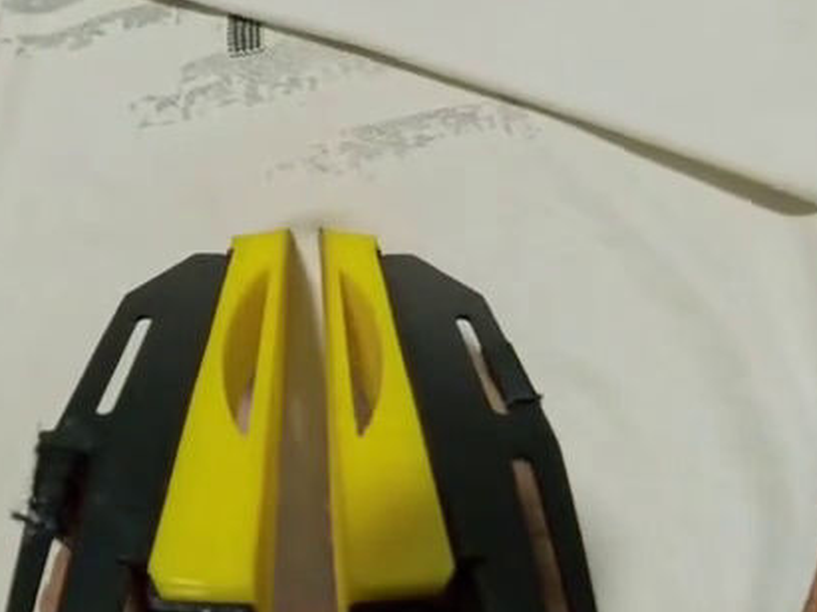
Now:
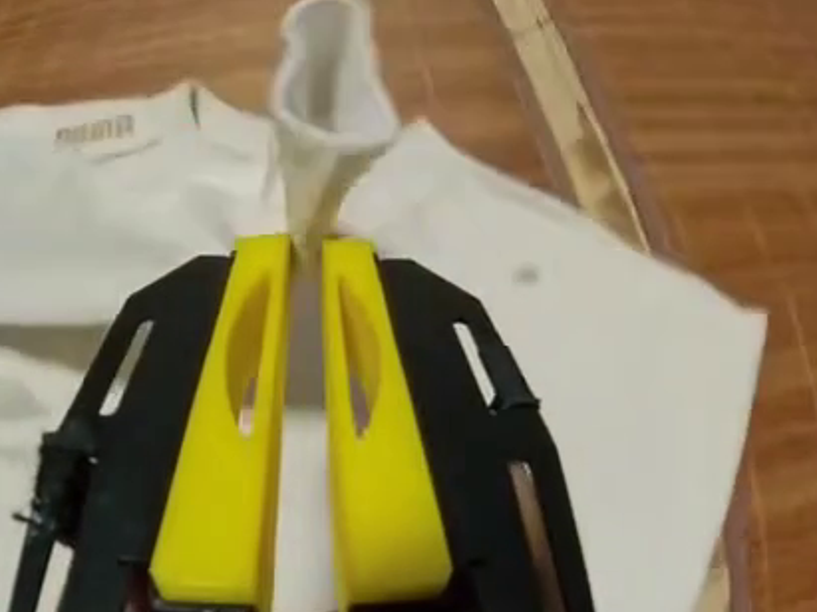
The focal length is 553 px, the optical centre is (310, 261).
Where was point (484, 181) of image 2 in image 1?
out of view
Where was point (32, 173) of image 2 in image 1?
out of view
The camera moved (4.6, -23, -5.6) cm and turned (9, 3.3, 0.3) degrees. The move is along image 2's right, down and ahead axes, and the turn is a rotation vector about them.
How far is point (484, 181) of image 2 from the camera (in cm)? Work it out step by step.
Same point in image 1: out of view, so can't triangulate
Depth ≈ 41.0 cm
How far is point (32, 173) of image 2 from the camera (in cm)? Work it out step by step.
Same point in image 1: out of view, so can't triangulate
Depth ≈ 49.8 cm
